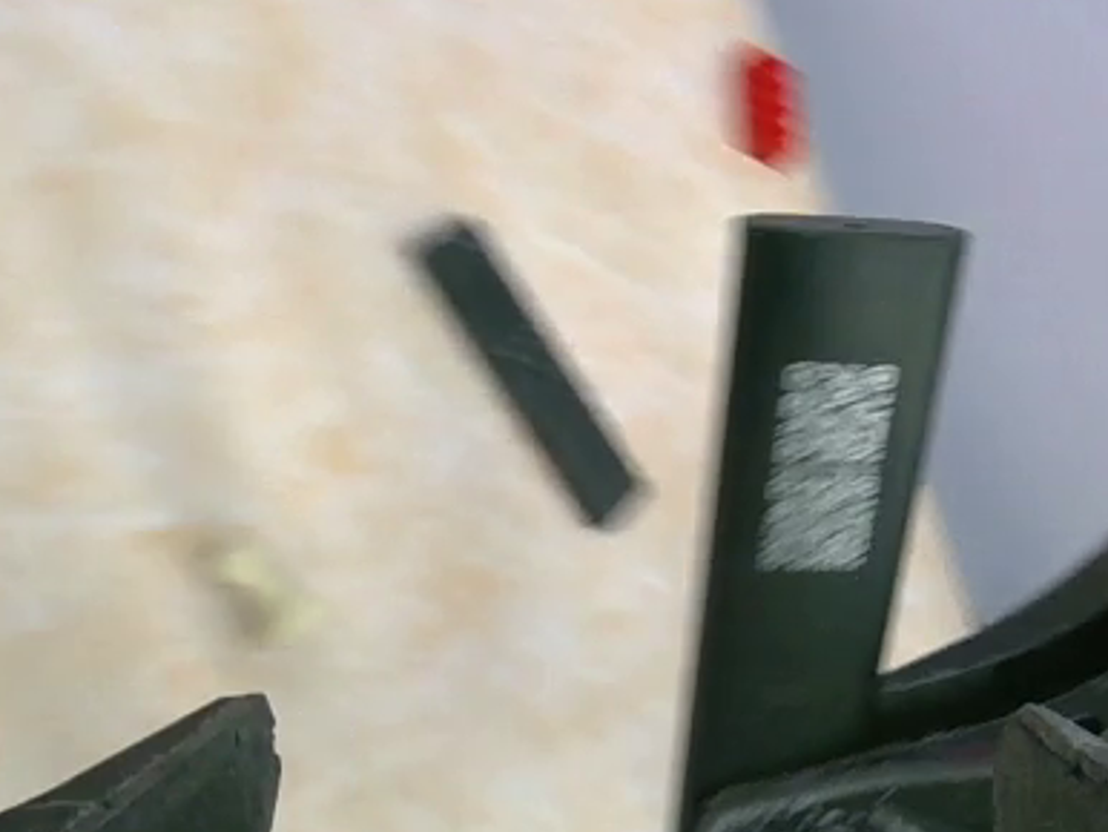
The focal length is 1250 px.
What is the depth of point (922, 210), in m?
0.817
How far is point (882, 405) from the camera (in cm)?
21.5
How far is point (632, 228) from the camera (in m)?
0.650
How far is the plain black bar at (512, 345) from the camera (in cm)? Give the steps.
Actual size ≈ 15.0 cm
Edges: (435, 228), (622, 511)
Apparent size = √((622 - 435)² + (511 - 228)²) = 339 px
Depth = focal length × actual size / apparent size = 1250 × 15.0 / 339 = 55.3 cm
